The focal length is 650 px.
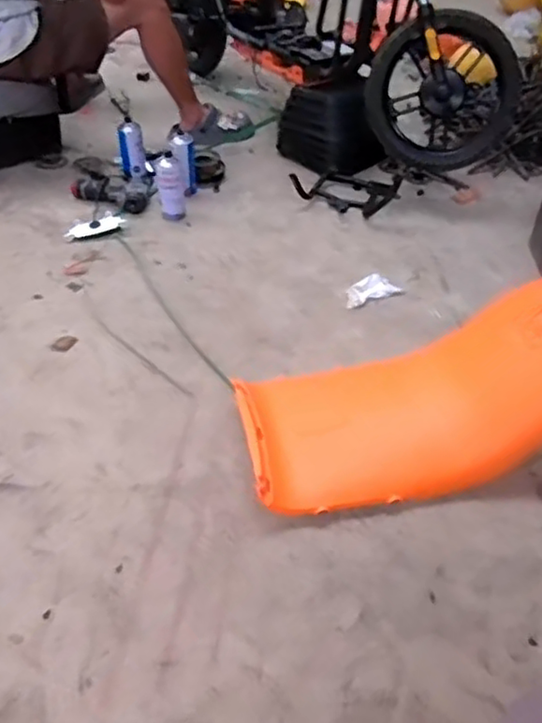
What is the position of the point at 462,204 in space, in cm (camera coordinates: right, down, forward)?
(60.9, -49.7, 199.6)

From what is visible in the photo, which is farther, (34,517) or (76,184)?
(76,184)

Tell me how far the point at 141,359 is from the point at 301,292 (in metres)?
0.41

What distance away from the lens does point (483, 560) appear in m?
1.03

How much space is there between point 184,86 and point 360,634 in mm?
1703

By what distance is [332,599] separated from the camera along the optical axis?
98.1 cm

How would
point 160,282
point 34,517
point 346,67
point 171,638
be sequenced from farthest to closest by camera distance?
point 346,67
point 160,282
point 34,517
point 171,638

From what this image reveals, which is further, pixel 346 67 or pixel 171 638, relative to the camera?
pixel 346 67

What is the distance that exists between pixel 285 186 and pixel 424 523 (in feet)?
3.80

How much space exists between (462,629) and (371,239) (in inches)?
42.86

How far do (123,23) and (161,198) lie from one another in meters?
0.58

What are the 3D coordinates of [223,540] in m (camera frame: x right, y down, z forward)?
(-0.073, 0.285, 1.054)

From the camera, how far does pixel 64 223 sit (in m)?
1.70

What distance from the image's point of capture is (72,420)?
123.4cm

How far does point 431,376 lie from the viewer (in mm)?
1189

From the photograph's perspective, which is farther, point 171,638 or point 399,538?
point 399,538

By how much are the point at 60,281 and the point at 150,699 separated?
979 millimetres

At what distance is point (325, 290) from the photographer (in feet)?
5.12

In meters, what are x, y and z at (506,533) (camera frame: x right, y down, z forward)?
(0.396, 0.284, 1.066)

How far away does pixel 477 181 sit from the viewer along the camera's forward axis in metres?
2.08

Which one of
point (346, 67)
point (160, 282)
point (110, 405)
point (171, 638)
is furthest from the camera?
point (346, 67)

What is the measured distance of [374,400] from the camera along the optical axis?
1.19 meters

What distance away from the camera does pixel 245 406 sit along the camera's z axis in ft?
3.82
